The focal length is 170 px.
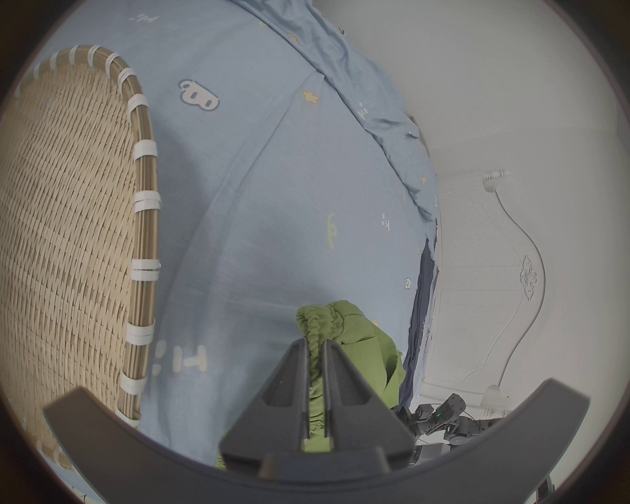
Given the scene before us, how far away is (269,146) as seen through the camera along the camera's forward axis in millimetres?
177

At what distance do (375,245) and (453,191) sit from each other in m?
1.105

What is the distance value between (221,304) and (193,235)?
2.52 inches

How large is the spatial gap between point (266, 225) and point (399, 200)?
45.6 centimetres

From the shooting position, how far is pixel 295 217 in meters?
0.201

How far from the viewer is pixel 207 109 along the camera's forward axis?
12.4 centimetres

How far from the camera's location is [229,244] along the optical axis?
0.477ft

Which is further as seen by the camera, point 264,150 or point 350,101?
point 350,101

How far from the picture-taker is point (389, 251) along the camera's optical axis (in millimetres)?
394

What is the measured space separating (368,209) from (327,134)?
0.162 meters

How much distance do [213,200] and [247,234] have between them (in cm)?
4.5

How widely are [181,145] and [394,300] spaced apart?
49.0cm

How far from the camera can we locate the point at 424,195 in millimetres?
595

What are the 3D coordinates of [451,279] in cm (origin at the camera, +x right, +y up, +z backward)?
(77.5, -15.2, -80.1)

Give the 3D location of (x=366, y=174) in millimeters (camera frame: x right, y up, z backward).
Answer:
(107, 164, -333)

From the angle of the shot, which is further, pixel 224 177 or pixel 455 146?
pixel 455 146

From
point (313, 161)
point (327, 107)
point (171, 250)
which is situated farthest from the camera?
point (327, 107)

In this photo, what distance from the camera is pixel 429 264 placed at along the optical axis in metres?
0.672

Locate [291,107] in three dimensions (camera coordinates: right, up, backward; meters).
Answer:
(-0.035, 0.212, -0.201)

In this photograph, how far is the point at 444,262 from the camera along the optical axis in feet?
2.835

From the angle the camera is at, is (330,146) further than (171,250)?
Yes

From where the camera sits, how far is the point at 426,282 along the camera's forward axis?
2.038 ft

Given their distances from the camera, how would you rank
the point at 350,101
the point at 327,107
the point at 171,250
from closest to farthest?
the point at 171,250 < the point at 327,107 < the point at 350,101
